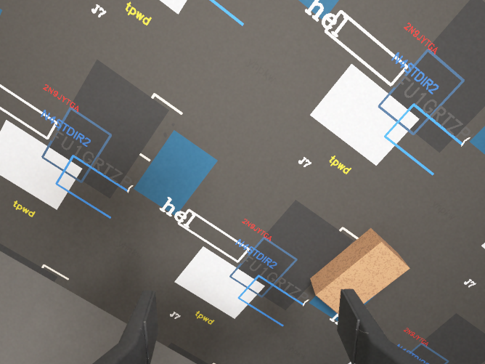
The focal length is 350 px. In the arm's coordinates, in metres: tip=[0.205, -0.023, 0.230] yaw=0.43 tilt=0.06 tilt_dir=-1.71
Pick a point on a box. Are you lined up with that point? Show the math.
Box: at (359, 270)
Going straight down, the gripper lands at: (242, 192)
Offset right in the image ≈ 0.090 m
Offset up in the image ≈ -0.054 m
Image right, in the arm's axes = (cos(yaw), sin(yaw)) = (cos(0.43), sin(0.43)) = (0.909, 0.417)
Image up, in the arm's axes = (-sin(yaw), cos(yaw)) = (-0.417, 0.909)
Move = offset right × image right + offset up × image up = 0.090 × (0.909, 0.417) + (-0.054) × (-0.417, 0.909) = (0.104, -0.012) m
Target = tip + move = (0.205, -0.023) + (0.104, -0.012) = (0.309, -0.035) m
Distance to move = √(0.104² + (-0.012)²) = 0.105 m
Lined up (within 0.02 m)? 0.105 ≥ 0.02, so no
